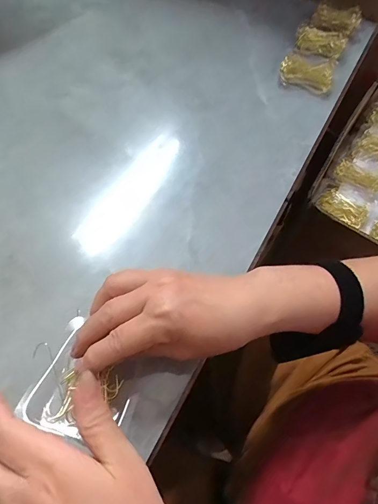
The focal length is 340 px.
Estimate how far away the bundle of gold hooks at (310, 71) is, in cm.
45.5
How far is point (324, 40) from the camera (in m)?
0.489
